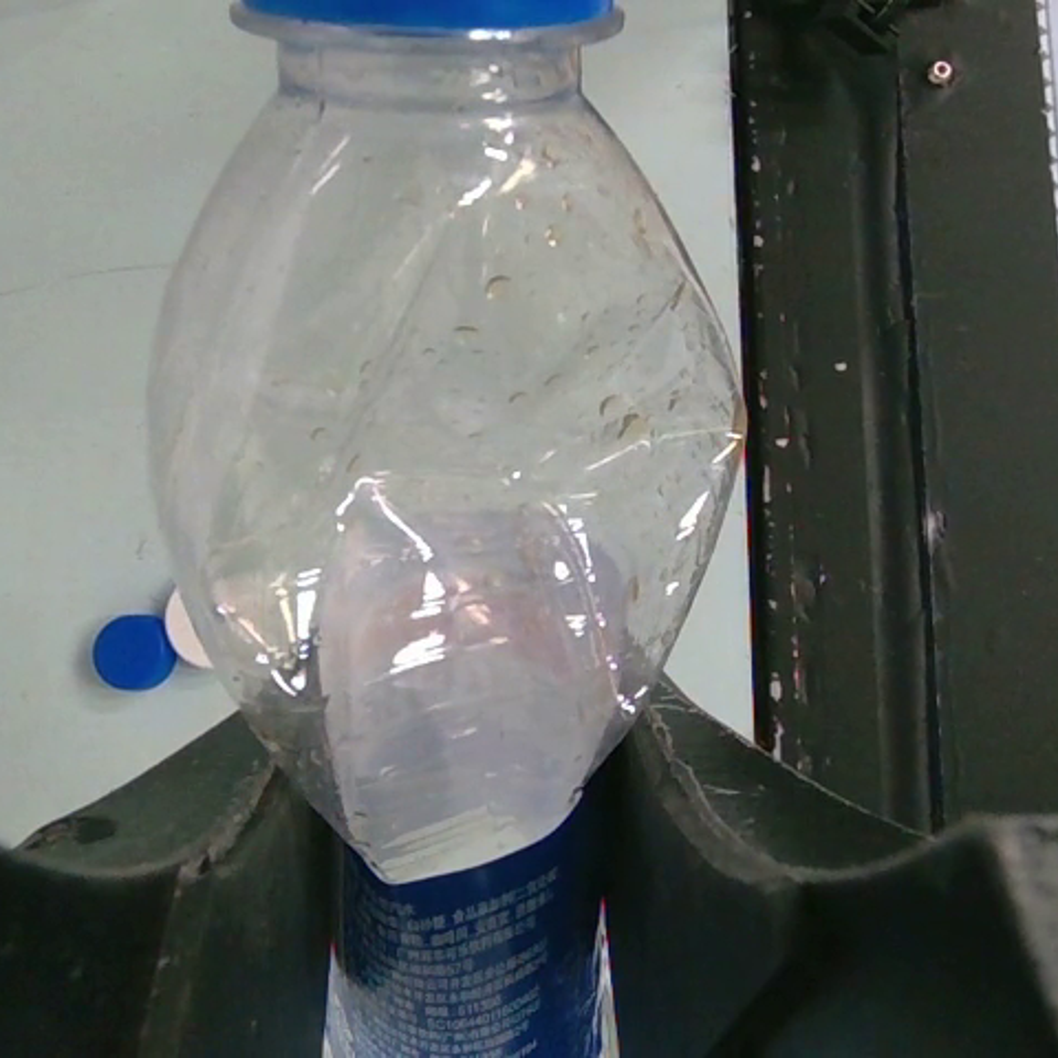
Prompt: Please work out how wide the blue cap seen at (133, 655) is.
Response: Probably around 3.2 cm.

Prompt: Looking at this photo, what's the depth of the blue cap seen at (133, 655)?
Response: 36.9 cm or so.

